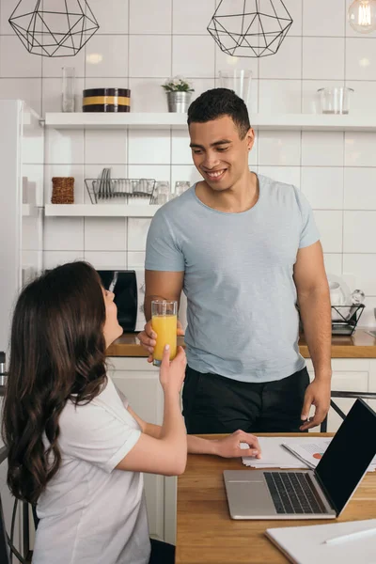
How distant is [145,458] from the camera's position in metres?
1.34

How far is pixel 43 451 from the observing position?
134 cm

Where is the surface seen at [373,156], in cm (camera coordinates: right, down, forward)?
(86, -58, 343)

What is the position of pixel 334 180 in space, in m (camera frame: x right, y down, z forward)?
(0.68, -0.47, 3.44)

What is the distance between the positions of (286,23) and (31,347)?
8.35ft

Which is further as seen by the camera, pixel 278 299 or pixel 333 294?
pixel 333 294

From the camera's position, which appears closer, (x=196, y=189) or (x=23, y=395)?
(x=23, y=395)

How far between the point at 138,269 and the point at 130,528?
2.10m

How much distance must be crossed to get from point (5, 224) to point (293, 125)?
1316mm

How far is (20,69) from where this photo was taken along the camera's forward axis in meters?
3.43

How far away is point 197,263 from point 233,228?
0.14 metres

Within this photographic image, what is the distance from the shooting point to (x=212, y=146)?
1962mm

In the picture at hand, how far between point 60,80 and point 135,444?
248 centimetres

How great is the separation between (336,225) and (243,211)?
59.5 inches

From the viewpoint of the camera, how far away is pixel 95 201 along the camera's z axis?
341cm

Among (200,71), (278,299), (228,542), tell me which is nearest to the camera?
(228,542)

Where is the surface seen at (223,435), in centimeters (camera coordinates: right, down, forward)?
(8, 37, 177)

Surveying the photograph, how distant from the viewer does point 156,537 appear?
2920 mm

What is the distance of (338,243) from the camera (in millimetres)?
3453

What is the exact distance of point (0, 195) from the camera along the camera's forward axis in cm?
293

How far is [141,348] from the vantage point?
2898mm

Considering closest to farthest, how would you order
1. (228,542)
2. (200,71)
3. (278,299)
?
(228,542), (278,299), (200,71)

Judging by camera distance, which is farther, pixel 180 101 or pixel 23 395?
pixel 180 101
